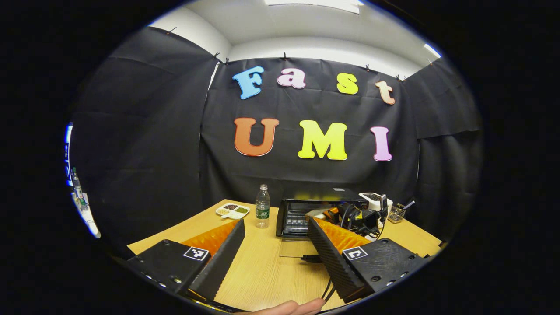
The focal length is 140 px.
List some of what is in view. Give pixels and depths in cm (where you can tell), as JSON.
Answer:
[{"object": "black electric oven", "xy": [302, 209]}, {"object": "snack dish", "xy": [232, 211], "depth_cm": 65.0}, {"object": "water bottle", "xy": [262, 212]}]

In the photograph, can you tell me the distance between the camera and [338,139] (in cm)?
90.6

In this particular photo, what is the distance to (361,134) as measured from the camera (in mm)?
867

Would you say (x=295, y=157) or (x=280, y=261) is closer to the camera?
(x=280, y=261)

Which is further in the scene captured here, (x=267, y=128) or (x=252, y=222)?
(x=267, y=128)

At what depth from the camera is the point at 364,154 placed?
2.769 ft

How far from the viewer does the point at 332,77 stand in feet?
2.95

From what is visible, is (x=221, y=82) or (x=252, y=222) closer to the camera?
(x=252, y=222)

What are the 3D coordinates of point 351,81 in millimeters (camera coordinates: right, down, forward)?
(615, -749, 868)

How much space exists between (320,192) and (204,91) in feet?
3.58

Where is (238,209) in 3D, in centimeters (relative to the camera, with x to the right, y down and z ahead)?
(-21.3, 29.4, 68.6)

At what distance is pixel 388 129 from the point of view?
0.78 metres

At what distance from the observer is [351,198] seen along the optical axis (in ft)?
1.46

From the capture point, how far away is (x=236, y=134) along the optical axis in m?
0.94

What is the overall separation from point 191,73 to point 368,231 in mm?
1315

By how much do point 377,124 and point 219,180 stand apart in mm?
1271

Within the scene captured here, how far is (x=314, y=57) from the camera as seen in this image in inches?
36.45

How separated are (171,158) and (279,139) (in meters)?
0.72
